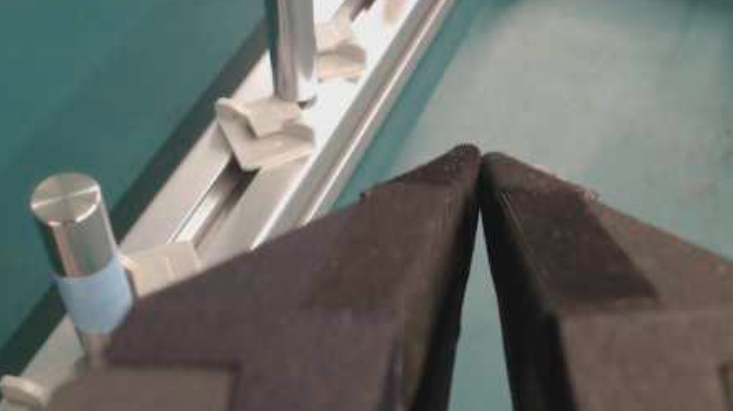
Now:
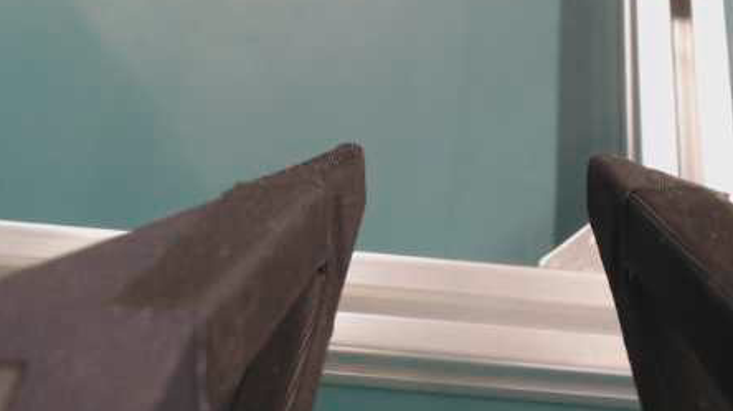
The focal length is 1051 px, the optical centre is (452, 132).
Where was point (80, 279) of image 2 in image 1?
on the gripper
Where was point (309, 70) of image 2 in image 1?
out of view
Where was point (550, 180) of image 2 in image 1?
out of view
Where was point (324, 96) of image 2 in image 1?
out of view
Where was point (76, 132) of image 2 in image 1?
out of view
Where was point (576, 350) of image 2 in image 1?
out of view
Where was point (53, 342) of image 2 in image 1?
on the gripper
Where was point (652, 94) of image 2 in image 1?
out of view
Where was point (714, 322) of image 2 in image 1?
on the gripper
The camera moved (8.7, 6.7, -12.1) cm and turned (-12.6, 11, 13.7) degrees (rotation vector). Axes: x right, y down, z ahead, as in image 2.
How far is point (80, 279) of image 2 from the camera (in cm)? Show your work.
In image 1: it moves with the camera, so can't triangulate
Depth ≈ 10.5 cm
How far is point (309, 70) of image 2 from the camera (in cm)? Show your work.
In image 1: out of view, so can't triangulate
Depth ≈ 36.4 cm
